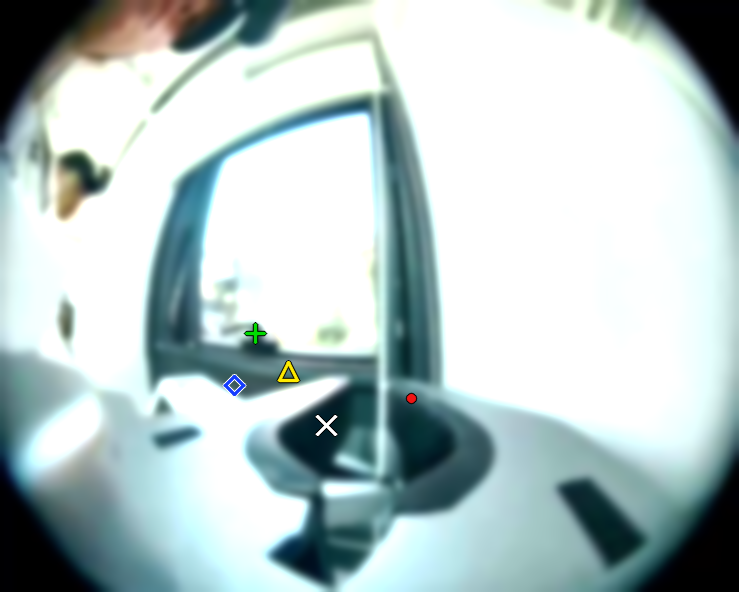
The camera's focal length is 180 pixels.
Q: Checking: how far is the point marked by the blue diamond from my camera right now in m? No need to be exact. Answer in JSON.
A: {"result_m": 0.29}
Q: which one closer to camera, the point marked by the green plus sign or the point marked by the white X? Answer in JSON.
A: {"result": "point marked by the white X"}
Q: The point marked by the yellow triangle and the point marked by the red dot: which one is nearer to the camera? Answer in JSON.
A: {"result": "point marked by the red dot"}
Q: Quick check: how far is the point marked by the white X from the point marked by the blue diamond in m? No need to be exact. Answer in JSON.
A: {"result_m": 0.37}
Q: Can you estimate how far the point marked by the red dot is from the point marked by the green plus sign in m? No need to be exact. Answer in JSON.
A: {"result_m": 0.46}
